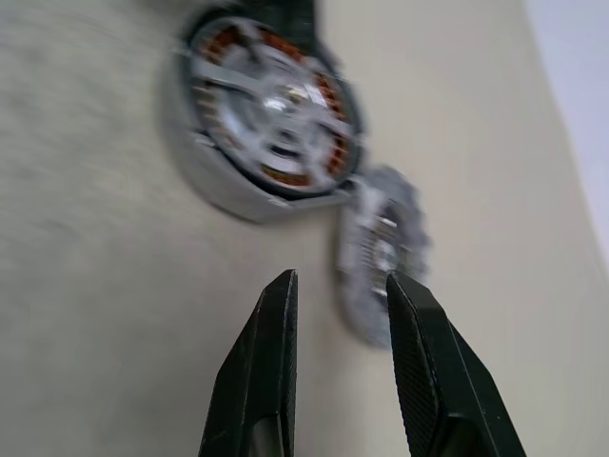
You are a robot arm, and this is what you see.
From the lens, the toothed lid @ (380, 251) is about 185 mm away.
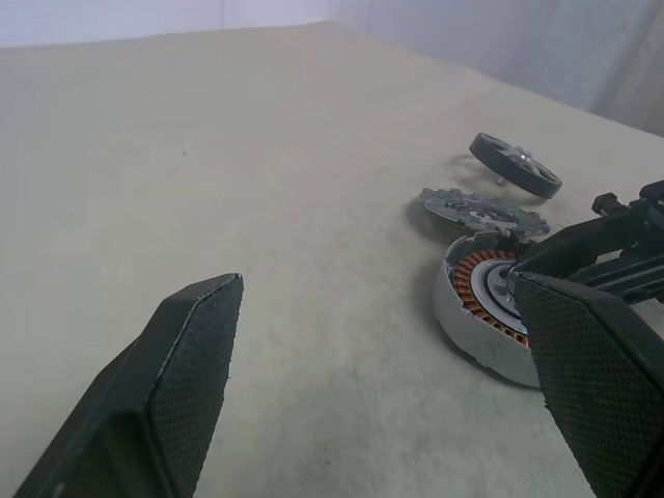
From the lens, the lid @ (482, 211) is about 264 mm away.
